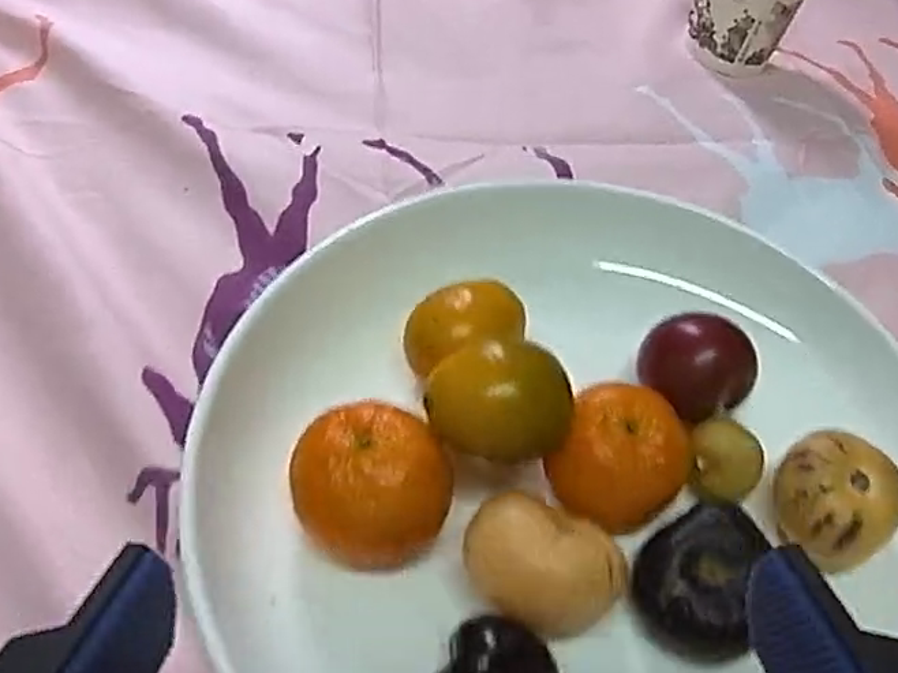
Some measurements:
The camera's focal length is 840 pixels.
1. What is the larger object in real life, the greenish-orange tangerine or the paper cup?
(A) the paper cup (B) the greenish-orange tangerine
(A) the paper cup
2. So to get the white plate located at <870, 333> to the paper cup, are we moving it closer to the camera or farther from the camera?
(A) farther (B) closer
(A) farther
3. On screen, must the small yellow-green fruit located at <726, 459> move down or up to reach the paper cup?
(A) down (B) up
(B) up
4. Would you say the paper cup is farther from the viewer than the small yellow-green fruit located at <726, 459>, or closer to the viewer?
(A) farther (B) closer
(A) farther
5. To put the white plate located at <870, 333> where the greenish-orange tangerine is, should it go right or left in the photo?
(A) left (B) right
(A) left
